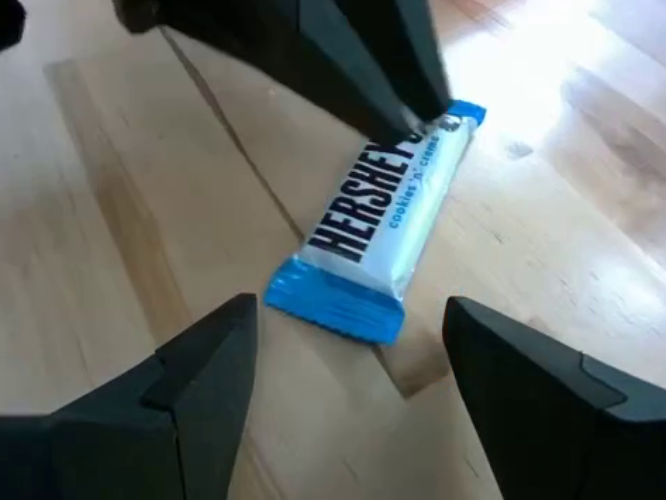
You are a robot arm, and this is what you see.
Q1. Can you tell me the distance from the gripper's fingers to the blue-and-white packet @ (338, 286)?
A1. 0.011 m, roughly.

